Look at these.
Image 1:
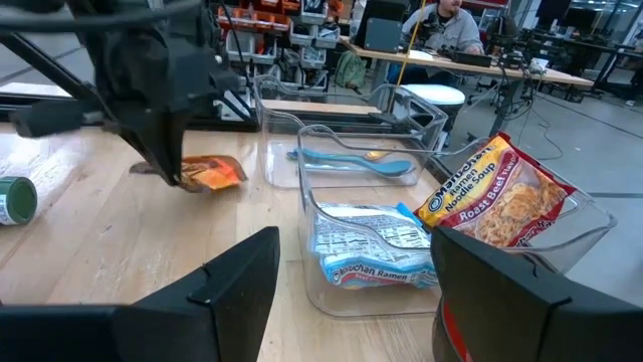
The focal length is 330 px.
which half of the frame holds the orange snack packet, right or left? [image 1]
Right.
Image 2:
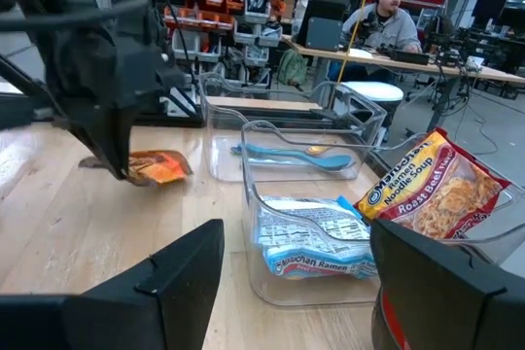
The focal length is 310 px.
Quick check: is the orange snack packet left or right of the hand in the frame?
Right.
